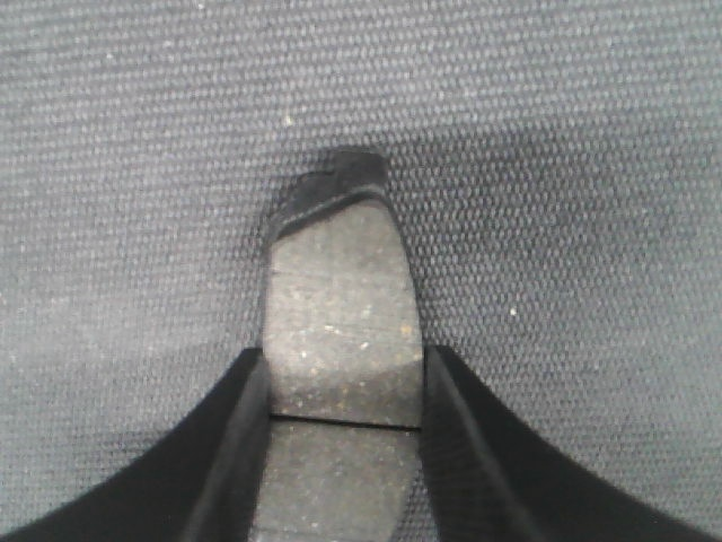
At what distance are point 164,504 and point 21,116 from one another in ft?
0.31

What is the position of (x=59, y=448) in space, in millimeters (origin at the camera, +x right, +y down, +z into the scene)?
(-75, 53, 146)

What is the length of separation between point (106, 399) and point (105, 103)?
0.237 feet

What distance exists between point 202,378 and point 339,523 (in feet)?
0.15

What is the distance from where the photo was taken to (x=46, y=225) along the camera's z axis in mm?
128

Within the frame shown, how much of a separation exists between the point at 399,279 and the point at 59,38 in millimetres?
87

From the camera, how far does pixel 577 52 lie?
114 mm

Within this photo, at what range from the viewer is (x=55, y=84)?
0.12 meters

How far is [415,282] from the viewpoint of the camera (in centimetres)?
12.6

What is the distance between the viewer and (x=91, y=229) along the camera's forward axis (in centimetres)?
12.8

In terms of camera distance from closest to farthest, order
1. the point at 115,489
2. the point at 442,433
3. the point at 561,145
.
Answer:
the point at 115,489 < the point at 442,433 < the point at 561,145

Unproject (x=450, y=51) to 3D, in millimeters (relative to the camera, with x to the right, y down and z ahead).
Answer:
(21, -40, 115)

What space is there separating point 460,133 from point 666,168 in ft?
0.14

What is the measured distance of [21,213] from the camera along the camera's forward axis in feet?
0.42

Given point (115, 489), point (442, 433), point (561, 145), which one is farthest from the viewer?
point (561, 145)

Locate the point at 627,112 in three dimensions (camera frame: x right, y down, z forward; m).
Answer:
(0.058, -0.028, 0.117)

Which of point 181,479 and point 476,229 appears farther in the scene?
point 476,229

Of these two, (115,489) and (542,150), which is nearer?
(115,489)

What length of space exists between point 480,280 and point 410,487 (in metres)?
0.05

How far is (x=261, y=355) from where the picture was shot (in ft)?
0.36

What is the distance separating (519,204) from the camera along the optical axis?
0.12 meters

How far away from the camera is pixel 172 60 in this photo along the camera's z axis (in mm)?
118
